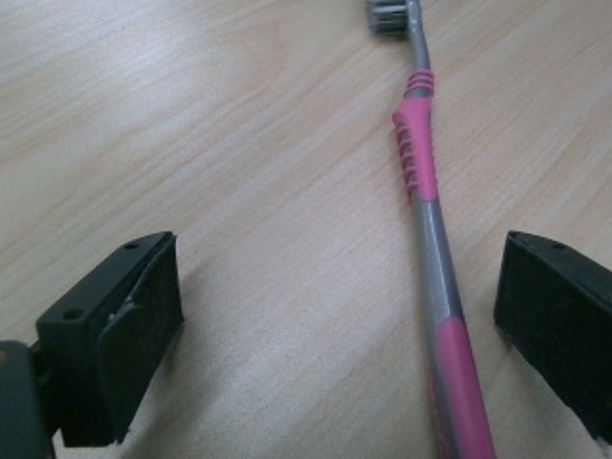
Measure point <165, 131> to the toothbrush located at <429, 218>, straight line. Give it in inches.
3.4
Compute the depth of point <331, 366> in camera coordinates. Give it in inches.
3.9
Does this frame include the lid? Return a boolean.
False
